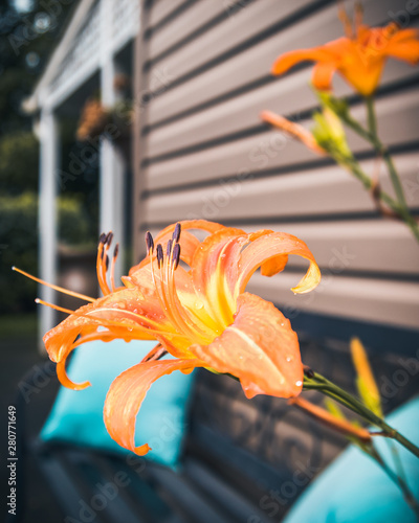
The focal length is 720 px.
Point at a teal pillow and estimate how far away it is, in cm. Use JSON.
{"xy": [91, 400], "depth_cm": 233.0}
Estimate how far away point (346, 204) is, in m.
2.211
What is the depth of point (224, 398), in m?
2.494
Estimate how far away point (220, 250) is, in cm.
88.5
